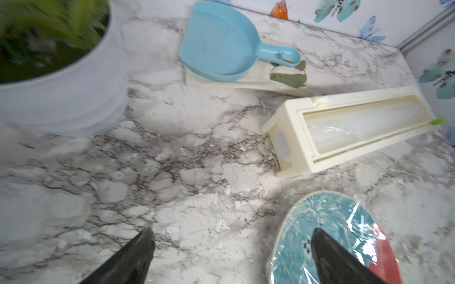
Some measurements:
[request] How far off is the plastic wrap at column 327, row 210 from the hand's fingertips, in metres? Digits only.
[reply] 0.216
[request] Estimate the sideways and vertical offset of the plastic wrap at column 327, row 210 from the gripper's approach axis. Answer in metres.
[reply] 0.150 right, 0.106 down
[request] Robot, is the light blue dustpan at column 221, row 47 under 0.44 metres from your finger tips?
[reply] yes
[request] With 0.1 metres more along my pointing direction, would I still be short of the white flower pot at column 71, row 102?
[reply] no
